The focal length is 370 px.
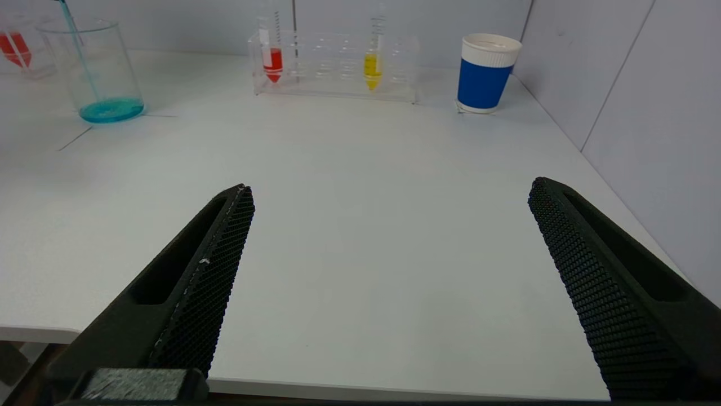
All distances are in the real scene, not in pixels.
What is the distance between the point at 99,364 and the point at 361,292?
0.205 metres

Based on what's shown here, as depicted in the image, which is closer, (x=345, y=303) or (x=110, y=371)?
(x=110, y=371)

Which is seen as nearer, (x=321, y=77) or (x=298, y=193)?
(x=298, y=193)

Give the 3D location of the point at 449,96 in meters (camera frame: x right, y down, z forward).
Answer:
(0.132, -0.170, 0.560)

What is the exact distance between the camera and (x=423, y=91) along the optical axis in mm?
571

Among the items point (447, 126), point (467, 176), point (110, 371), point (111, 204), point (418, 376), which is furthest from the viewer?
point (447, 126)

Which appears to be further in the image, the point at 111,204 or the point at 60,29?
the point at 60,29

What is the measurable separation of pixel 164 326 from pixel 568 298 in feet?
0.892

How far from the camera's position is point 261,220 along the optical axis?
1.034ft

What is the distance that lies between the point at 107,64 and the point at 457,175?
406mm

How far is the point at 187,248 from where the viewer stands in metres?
0.092

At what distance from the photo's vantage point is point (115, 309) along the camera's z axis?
0.073 meters

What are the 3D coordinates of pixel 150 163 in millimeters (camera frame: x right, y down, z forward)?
(-219, -46, 377)

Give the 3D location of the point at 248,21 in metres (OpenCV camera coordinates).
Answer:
(-0.201, -0.325, 0.638)

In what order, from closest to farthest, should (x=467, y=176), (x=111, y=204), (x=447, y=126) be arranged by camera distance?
(x=111, y=204)
(x=467, y=176)
(x=447, y=126)

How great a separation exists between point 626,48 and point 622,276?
0.403 meters

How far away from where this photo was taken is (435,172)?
389 millimetres

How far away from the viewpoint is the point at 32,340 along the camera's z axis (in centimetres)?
23.0

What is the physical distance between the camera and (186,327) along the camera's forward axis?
0.248ft

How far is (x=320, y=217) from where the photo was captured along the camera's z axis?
1.055 ft

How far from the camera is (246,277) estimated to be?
0.265 m

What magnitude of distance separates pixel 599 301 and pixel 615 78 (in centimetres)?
39.9

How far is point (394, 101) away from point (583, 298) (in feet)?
1.545
